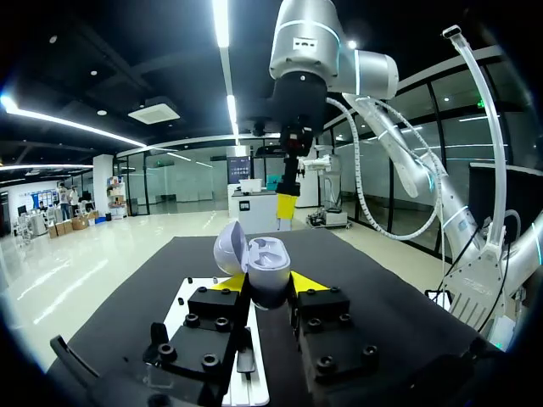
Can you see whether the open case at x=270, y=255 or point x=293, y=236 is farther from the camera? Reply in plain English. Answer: From the camera's viewpoint, the farther of the open case at x=270, y=255 and point x=293, y=236 is point x=293, y=236.
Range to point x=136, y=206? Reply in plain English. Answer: Point x=136, y=206 is at a depth of 4.58 metres.
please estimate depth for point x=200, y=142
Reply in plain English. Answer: Point x=200, y=142 lies at roughly 4.77 metres from the camera.
